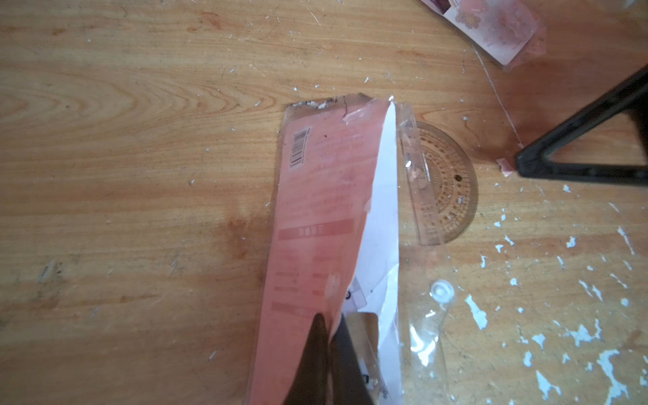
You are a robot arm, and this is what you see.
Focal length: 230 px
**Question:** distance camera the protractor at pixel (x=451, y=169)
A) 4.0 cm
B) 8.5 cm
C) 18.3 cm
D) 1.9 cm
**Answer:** C

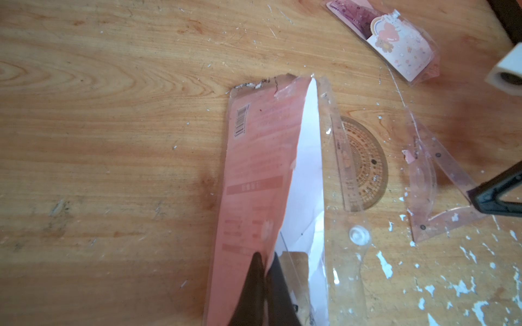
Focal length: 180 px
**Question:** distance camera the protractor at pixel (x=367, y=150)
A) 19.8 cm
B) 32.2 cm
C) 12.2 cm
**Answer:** A

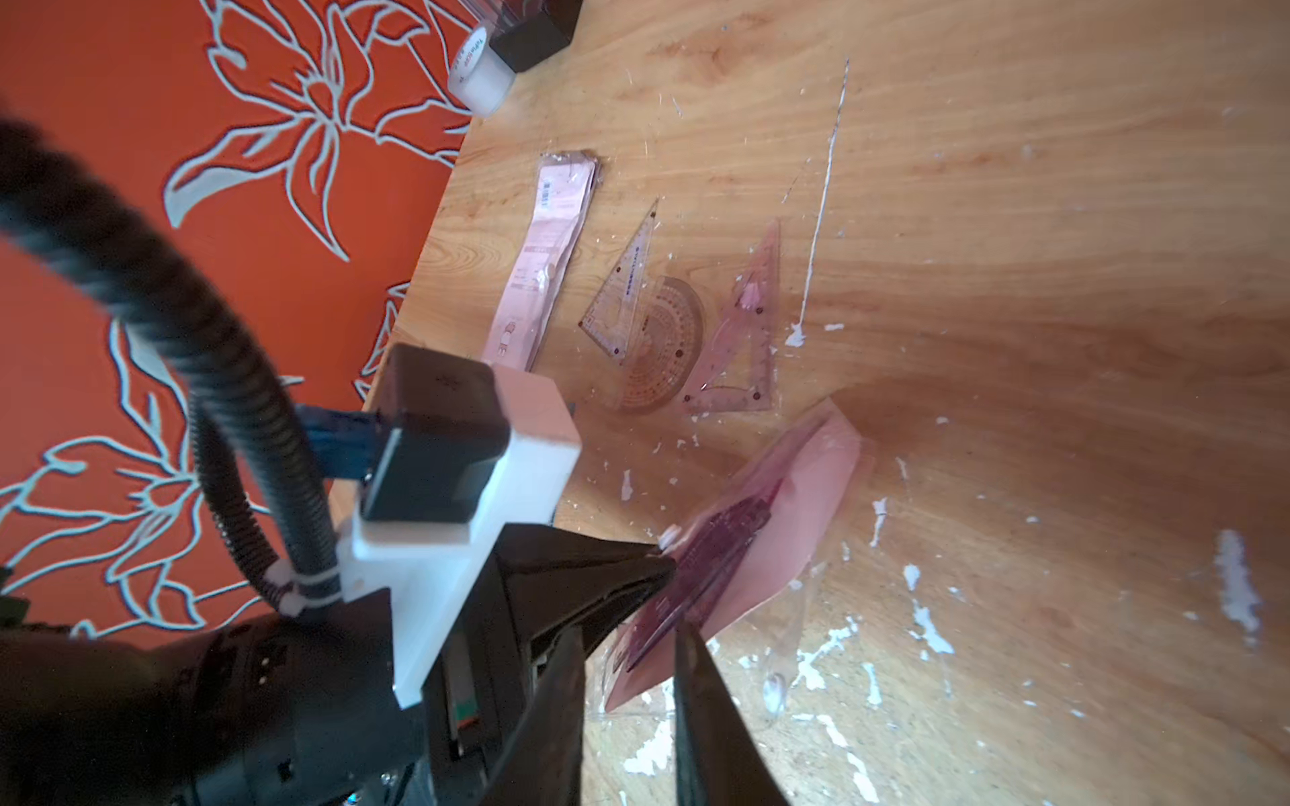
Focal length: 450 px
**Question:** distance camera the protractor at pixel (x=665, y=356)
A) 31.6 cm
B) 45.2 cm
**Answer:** A

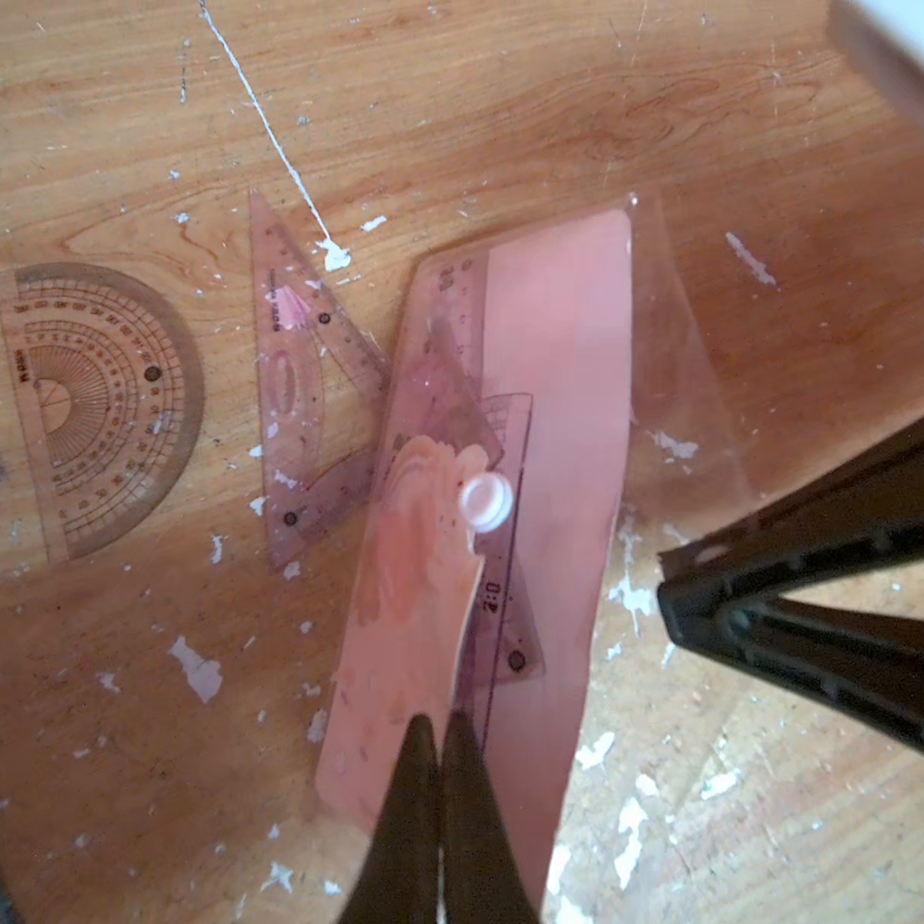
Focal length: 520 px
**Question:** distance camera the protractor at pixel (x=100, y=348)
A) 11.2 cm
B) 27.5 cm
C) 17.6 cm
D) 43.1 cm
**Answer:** C

